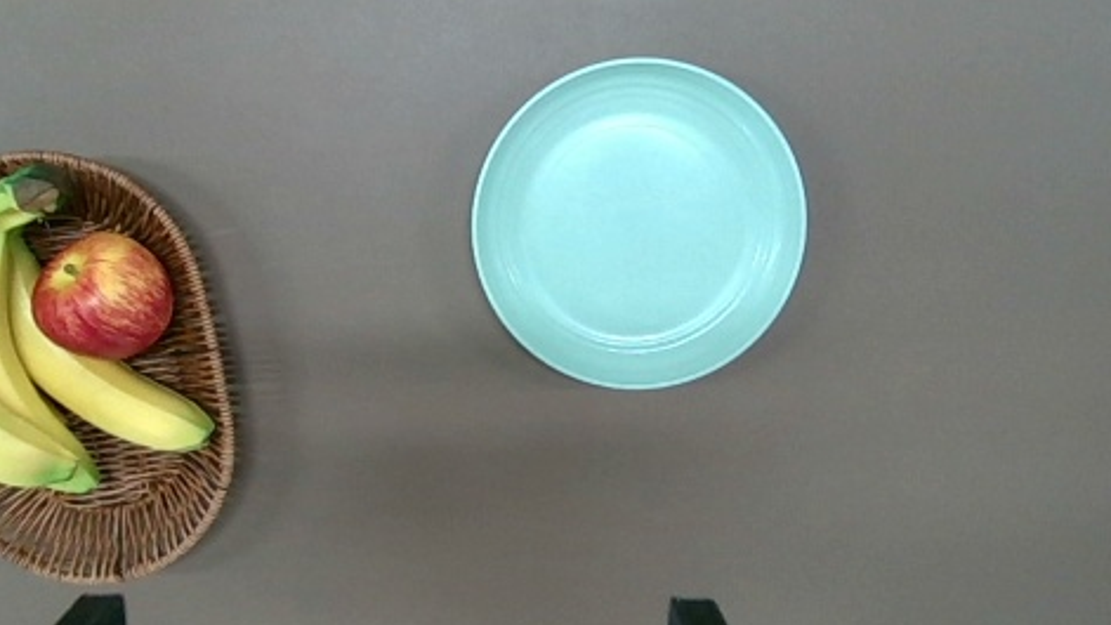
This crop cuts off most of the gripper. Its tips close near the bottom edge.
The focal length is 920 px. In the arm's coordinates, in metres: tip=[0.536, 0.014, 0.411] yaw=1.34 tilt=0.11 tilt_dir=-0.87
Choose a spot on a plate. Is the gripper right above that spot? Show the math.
Plate: at (642, 201)
Going straight down, the gripper lands at: (484, 259)
Error right in the picture ≈ 0.096 m
Error up in the picture ≈ 0.031 m
Picture right, in the arm's axes = (cos(yaw), sin(yaw)) = (cos(1.34), sin(1.34)) = (0.229, 0.973)
Picture up, in the arm's axes = (-sin(yaw), cos(yaw)) = (-0.973, 0.229)
Move = error right * picture right + error up * picture up = 0.096 * (0.229, 0.973) + 0.031 * (-0.973, 0.229) = (-0.008, 0.101) m
New position = tip + move = (0.536, 0.014) + (-0.008, 0.101) = (0.528, 0.115) m
Distance to move = sqrt((-0.008)^2 + 0.101^2) = 0.101 m
Lined up (within 0.02 m)? 0.101 >= 0.02, so no
